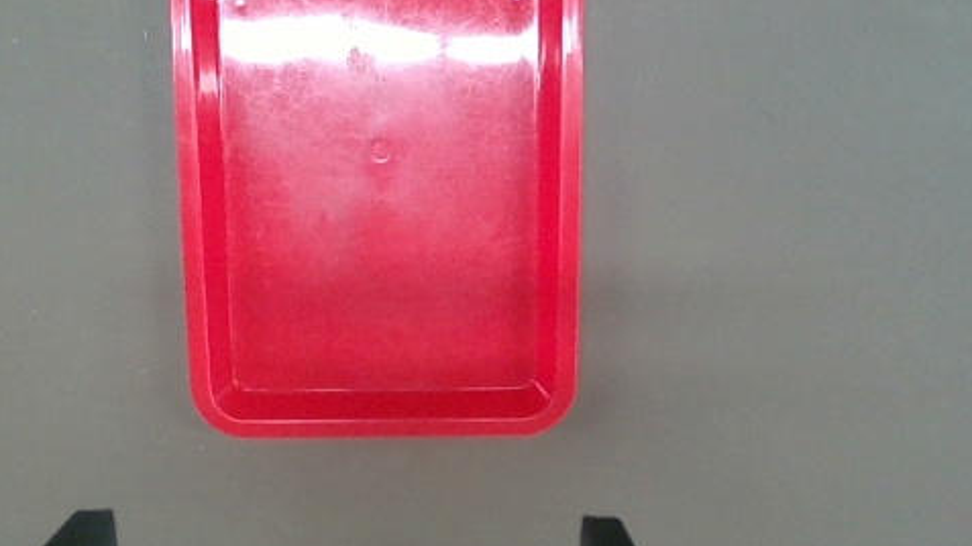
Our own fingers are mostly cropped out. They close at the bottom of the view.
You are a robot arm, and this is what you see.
Give me the fingertip distance to the tray near column 382, row 202. Use millimetres. Roughly is fine. Reply in plain English. -> Roughly 398 mm.
